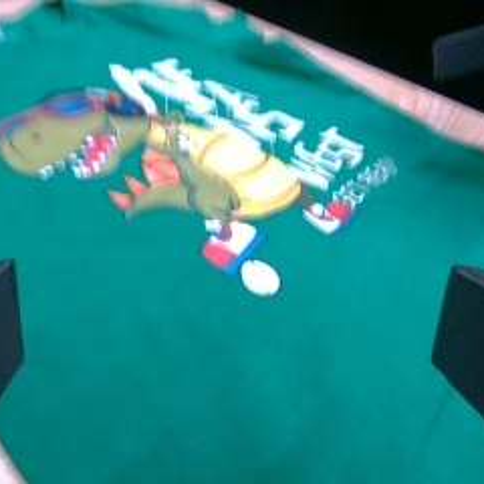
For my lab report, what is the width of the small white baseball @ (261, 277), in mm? about 16 mm
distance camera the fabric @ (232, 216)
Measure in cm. about 21.8 cm
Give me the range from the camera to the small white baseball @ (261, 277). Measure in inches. about 7.5 in
